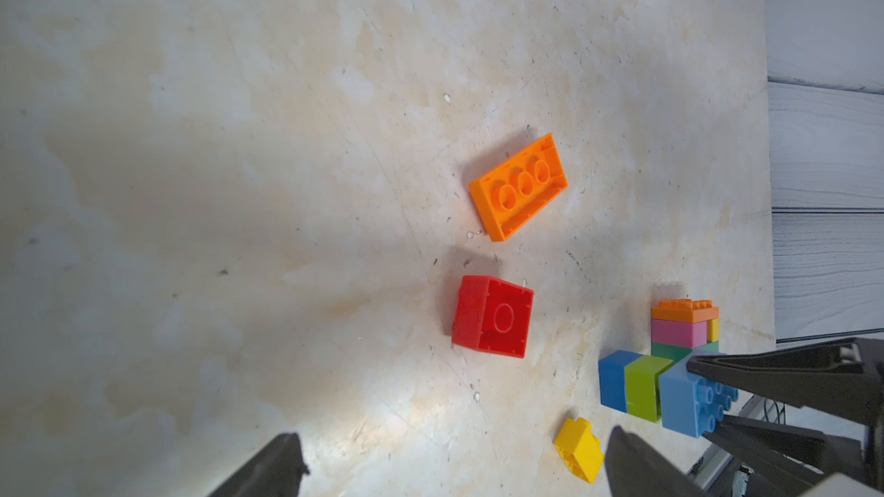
Q1. Is the blue brick seen at (x=611, y=366) closest to the right or left edge of the photo?
A1. Right

Q2. Which of the blue brick seen at (x=611, y=366) or the orange brick seen at (x=515, y=190) survives longer if the picture is cropped downward from its top?
A2. The blue brick

Q3. In a left-right flipped copy of this image, is the gripper to the right or left of the blue brick seen at (x=611, y=366)?
A3. Right

